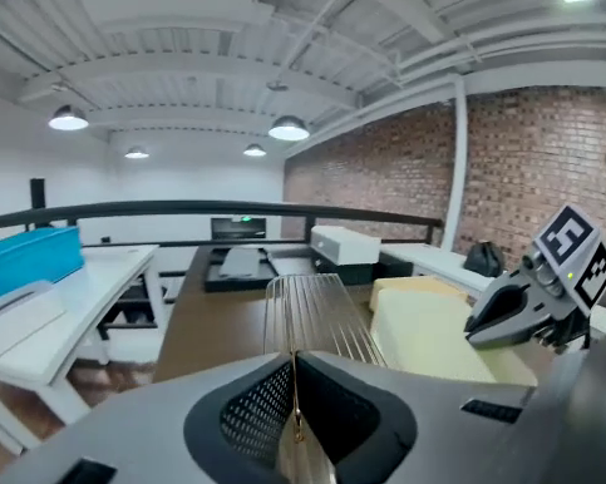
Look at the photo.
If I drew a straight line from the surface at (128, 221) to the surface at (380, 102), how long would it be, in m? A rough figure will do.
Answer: 6.00m.
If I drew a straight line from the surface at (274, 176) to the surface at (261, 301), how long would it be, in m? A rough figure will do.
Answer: 5.78m.
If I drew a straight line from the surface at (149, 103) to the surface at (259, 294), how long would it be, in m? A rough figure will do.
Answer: 4.81m.
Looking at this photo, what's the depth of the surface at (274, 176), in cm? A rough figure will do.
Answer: 574cm.
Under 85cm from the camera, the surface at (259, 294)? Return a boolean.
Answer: True
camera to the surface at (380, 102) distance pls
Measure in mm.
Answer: 2223mm.
